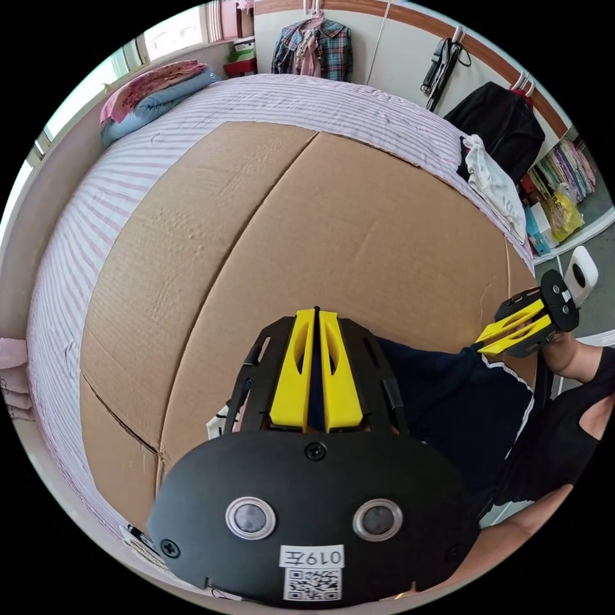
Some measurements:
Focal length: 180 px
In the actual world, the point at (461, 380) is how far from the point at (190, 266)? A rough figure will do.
roughly 47 cm
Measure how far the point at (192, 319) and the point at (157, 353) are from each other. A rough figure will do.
roughly 9 cm
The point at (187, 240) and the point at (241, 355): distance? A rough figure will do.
roughly 21 cm
